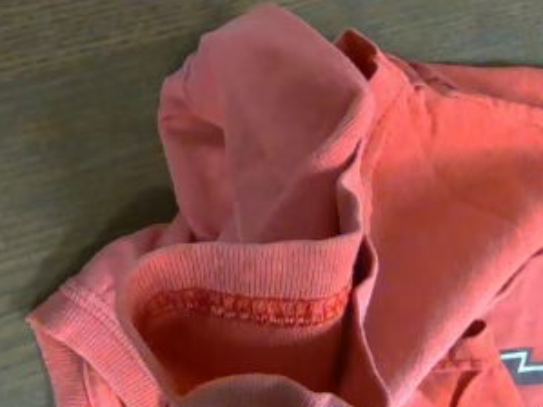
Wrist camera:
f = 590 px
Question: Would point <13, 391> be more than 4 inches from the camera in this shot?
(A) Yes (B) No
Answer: A

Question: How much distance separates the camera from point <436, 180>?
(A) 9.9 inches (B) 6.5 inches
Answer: A

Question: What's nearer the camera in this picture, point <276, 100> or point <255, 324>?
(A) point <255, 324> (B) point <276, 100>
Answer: A

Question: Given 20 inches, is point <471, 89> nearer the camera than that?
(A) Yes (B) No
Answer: A

